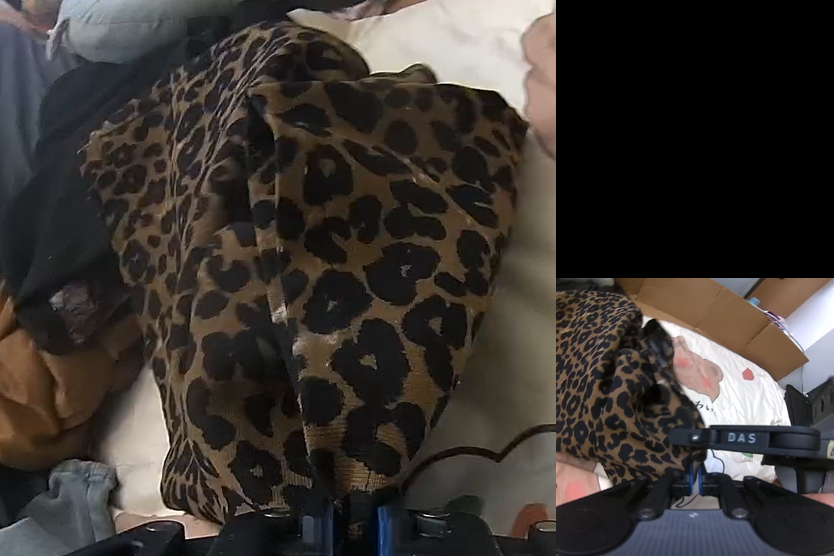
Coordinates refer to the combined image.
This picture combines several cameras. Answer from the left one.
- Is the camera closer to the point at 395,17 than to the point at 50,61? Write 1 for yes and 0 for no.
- 1
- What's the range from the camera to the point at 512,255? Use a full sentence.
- The z-distance from the camera to the point at 512,255 is 27.1 centimetres.
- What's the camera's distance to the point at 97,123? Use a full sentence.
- The depth of the point at 97,123 is 50.3 centimetres.
